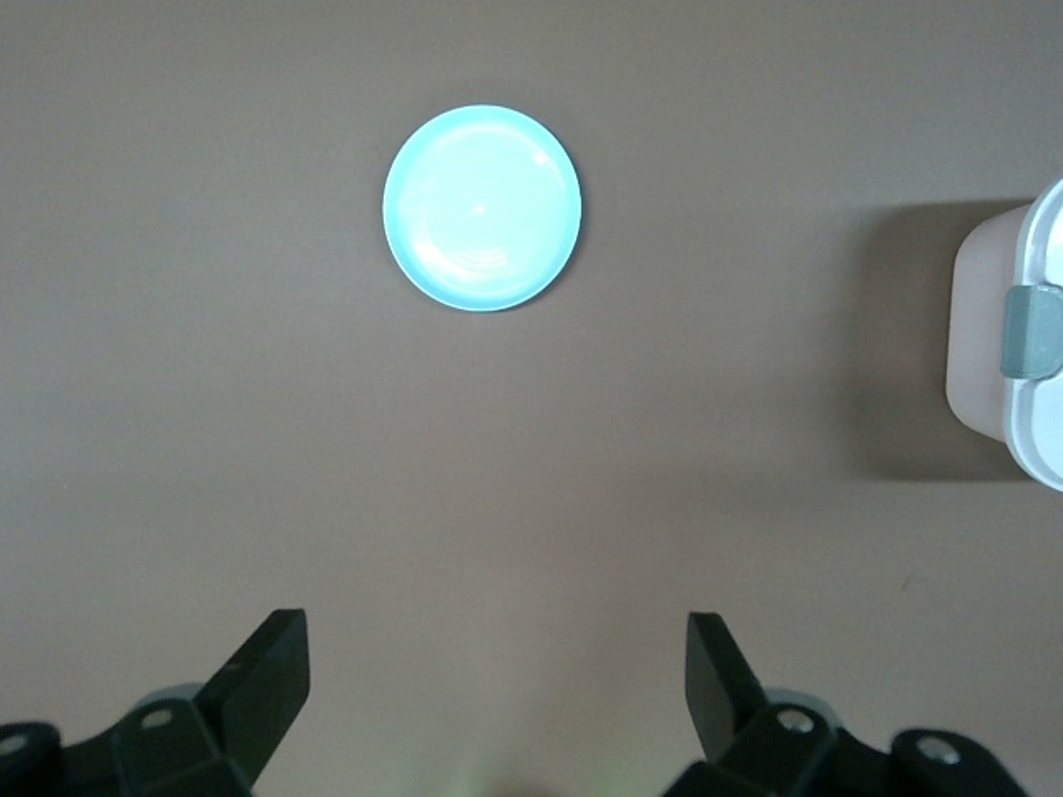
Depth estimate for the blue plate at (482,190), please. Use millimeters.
Depth: 605 mm.

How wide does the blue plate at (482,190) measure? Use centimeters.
18.6 cm

